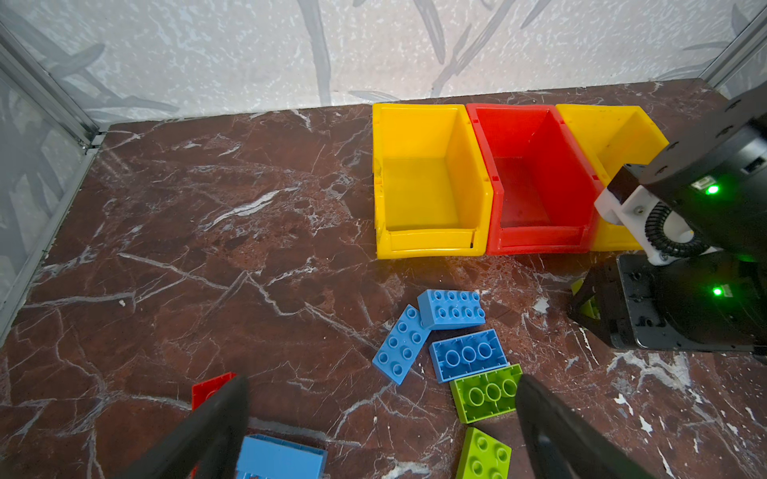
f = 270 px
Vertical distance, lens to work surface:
0.285 m
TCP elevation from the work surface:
0.178 m
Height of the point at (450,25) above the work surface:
0.092 m
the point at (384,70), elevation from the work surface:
0.034 m
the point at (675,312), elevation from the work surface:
0.107 m
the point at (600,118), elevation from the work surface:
0.068 m
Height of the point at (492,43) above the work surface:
0.065 m
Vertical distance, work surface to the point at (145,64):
0.062 m
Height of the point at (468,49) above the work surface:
0.058 m
